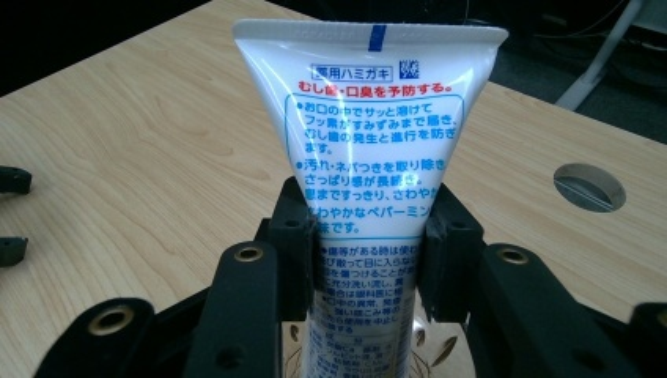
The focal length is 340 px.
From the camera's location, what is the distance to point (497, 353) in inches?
2.42

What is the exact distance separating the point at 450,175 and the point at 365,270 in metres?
0.219

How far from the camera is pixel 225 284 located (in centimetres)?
6.2

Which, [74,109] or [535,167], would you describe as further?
[74,109]

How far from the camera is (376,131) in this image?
81mm

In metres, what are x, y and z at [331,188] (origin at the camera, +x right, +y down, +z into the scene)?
(0.000, 0.000, 0.082)

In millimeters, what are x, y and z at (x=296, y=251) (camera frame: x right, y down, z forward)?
(-8, 14, 75)

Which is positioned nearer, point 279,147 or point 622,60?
point 279,147

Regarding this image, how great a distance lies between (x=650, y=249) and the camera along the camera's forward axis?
229mm

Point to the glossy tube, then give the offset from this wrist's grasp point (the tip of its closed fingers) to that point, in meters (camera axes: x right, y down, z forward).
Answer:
(370,118), offset (0.000, -0.023, -0.032)

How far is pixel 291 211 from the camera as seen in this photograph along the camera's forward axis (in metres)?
0.082

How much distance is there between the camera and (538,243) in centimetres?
23.8

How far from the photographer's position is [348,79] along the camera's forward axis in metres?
0.081

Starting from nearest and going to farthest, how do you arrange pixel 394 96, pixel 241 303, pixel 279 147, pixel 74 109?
pixel 241 303
pixel 394 96
pixel 279 147
pixel 74 109

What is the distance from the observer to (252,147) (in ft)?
1.039

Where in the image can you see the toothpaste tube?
(370,148)

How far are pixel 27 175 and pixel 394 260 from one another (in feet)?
1.131

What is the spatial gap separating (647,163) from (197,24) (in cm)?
53.4

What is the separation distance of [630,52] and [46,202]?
2014 millimetres
